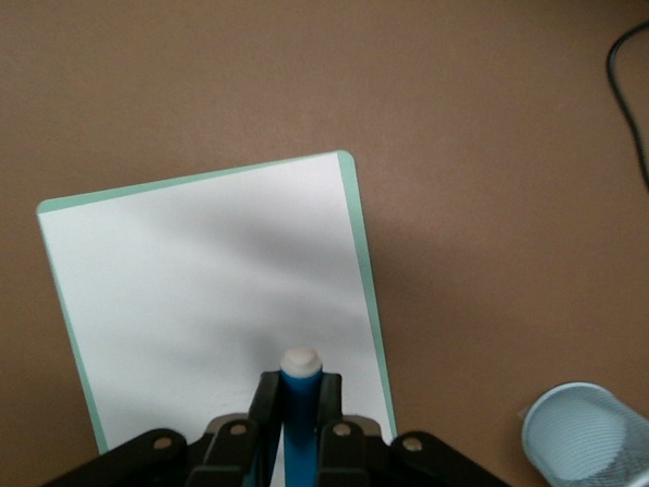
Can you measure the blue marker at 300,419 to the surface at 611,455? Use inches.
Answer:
8.4 inches
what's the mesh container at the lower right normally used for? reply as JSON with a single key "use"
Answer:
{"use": "holding pens and other small desk items"}
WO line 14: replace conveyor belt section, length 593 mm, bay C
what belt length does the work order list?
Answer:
593 mm
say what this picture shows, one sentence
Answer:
A black gripper holds a blue marker-like object with a whitish end over a white sheet or board with green edges on a brown surface.
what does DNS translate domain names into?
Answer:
IP addresses
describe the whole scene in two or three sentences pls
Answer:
A brown surface is seen from above, with a white, green-edged board or sheet lying at a slight angle. A black gripper at the bottom holds a blue cylindrical object with a whitish end. A pale mesh cup is at the lower right, and a dark cable runs along the upper right edge.
